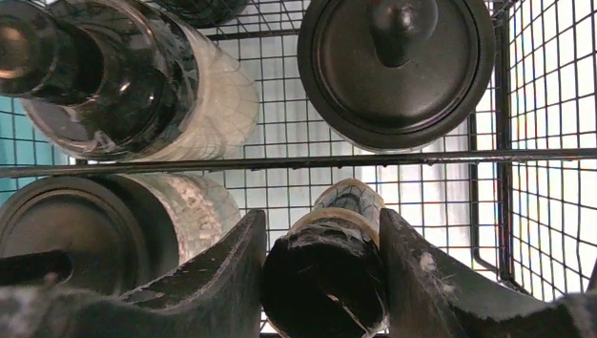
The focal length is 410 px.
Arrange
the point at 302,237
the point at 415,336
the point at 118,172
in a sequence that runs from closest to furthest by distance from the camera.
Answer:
the point at 415,336, the point at 302,237, the point at 118,172

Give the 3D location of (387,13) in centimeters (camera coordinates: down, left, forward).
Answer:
(-3.4, -2.0, 8.9)

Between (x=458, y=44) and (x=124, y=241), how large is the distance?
0.411 feet

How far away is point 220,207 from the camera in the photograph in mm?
220

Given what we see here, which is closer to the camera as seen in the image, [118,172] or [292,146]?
[118,172]

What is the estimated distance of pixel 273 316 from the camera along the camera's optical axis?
0.12 meters

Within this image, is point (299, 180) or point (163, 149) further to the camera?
point (299, 180)

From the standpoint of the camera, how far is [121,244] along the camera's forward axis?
0.464ft

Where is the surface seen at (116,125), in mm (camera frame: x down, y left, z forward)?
(-14, 60, 140)

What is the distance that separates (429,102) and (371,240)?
4.9 centimetres

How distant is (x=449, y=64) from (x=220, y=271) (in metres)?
0.09

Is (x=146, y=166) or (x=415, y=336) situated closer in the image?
(x=415, y=336)

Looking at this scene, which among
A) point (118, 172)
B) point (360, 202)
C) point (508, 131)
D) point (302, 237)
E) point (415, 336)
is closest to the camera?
point (415, 336)

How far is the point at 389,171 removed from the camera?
0.27 metres

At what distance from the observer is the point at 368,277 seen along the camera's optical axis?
120 millimetres

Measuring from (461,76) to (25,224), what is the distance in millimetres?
154

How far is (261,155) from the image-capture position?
283 millimetres

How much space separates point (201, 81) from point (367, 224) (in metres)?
0.08

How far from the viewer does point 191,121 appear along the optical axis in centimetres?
15.8

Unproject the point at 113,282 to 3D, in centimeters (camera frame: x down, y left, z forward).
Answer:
(3.8, 6.2, 14.2)

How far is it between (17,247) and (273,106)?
17.1cm

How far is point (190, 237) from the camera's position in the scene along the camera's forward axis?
173mm

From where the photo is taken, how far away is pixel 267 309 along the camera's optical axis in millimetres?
123
